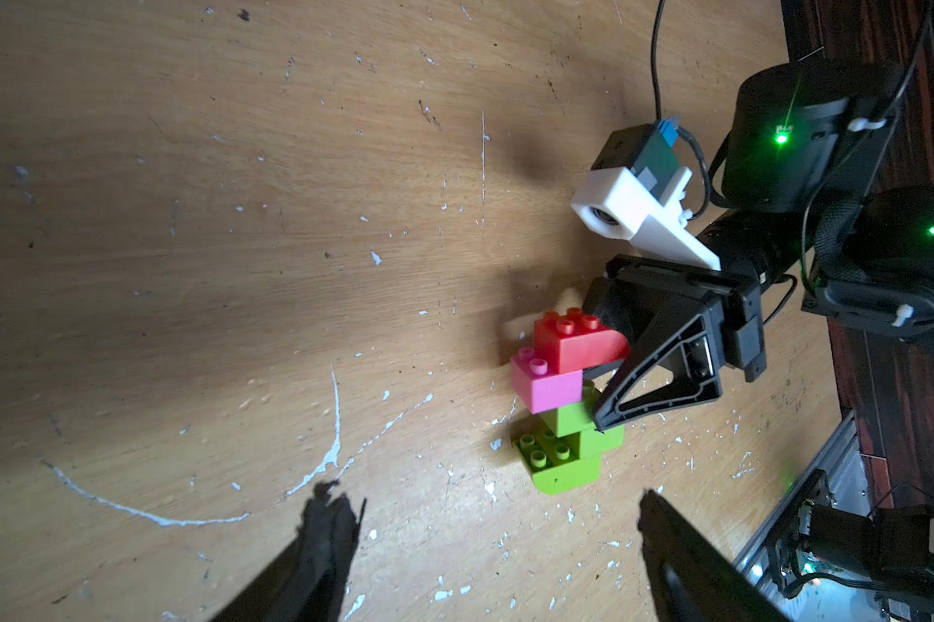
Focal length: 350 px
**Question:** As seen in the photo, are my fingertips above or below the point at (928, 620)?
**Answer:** above

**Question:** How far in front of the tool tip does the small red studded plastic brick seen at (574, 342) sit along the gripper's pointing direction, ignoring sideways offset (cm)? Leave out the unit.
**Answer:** 11.0

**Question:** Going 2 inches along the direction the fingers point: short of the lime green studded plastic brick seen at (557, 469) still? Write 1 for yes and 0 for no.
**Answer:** 1

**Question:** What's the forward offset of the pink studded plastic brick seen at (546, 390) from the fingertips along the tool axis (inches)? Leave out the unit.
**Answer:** 3.9

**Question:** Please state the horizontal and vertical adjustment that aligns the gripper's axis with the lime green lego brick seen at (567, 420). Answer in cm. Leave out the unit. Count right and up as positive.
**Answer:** (4.6, -5.8)

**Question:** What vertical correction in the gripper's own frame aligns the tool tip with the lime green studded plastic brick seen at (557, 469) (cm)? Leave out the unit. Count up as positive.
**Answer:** -9.0

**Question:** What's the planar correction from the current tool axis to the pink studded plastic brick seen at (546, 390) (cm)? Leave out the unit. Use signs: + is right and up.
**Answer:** (3.2, -3.8)

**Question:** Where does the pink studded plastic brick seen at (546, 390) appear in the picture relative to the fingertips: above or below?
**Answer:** above

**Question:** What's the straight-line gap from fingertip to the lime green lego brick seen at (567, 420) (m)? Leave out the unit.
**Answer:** 0.123

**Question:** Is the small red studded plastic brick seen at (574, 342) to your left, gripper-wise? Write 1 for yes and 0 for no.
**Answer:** 0

